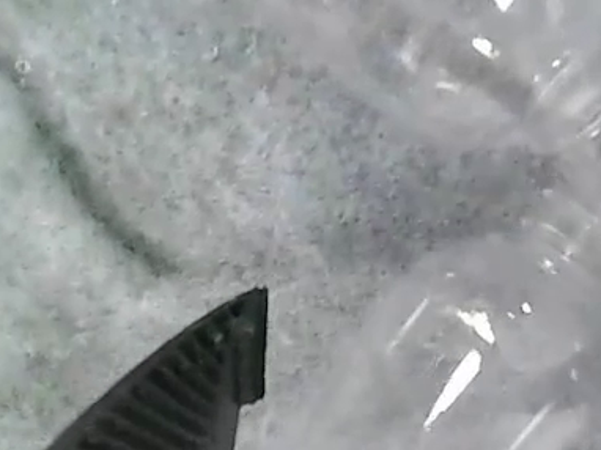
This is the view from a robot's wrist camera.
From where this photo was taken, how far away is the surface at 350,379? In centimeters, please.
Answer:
Approx. 15 centimeters
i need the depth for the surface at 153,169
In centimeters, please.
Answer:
Approx. 14 centimeters
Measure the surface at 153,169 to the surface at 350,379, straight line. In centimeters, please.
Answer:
Approx. 6 centimeters
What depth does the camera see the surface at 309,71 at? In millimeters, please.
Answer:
Approx. 127 millimeters
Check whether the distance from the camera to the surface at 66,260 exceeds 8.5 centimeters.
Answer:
Yes
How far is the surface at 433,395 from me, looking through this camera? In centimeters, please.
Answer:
Approx. 15 centimeters
